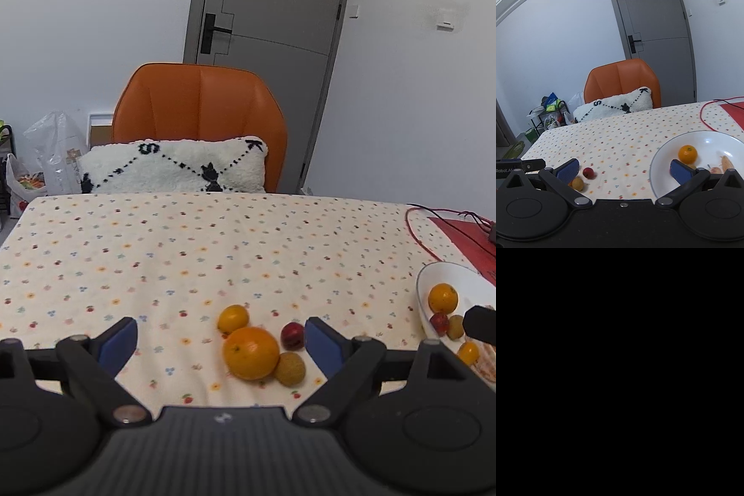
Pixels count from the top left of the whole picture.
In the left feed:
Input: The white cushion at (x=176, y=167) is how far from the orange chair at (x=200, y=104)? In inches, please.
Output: roughly 9.3 inches
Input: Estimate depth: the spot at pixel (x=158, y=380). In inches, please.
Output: roughly 8.5 inches
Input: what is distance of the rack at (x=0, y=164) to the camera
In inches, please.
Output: roughly 49.7 inches
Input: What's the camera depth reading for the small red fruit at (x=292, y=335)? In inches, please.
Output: roughly 10.1 inches
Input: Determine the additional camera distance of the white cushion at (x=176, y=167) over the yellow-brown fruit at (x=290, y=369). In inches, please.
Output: roughly 18.7 inches
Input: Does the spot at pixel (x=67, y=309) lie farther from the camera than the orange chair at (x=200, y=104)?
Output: no
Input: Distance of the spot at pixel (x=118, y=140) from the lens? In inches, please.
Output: roughly 26.5 inches
